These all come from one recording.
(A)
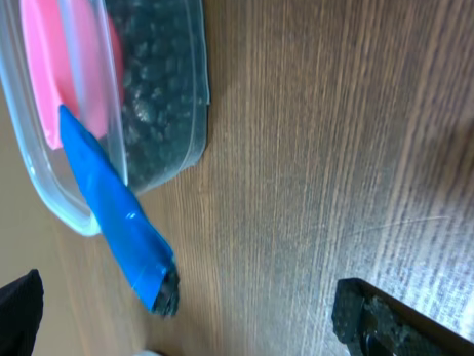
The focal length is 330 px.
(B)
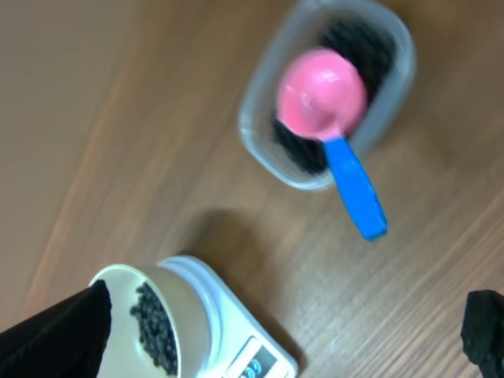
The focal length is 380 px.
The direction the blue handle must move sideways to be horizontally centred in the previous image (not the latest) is right.
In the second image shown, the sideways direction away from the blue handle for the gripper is left.
